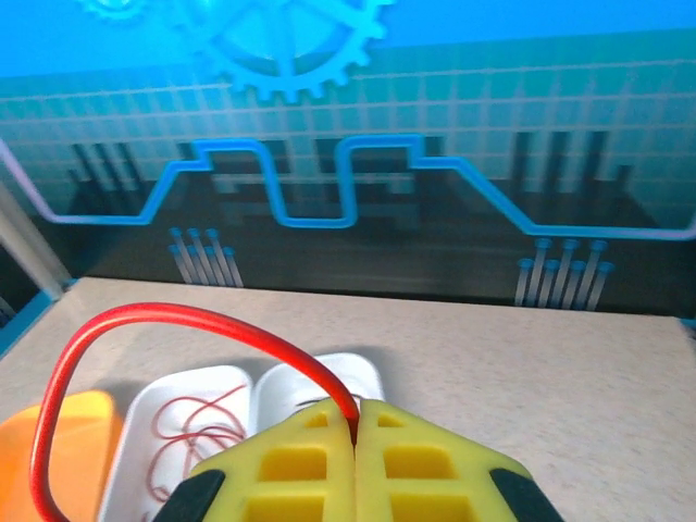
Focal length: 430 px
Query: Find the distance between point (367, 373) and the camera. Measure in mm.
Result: Roughly 575 mm from the viewpoint.
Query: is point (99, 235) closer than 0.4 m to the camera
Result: nope
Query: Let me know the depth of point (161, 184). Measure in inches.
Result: 27.3 in, roughly.
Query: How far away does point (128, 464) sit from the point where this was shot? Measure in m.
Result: That's 0.518 m.
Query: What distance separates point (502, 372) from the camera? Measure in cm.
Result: I'd say 60.5 cm.
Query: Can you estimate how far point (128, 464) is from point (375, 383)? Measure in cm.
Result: Close to 32.0 cm.
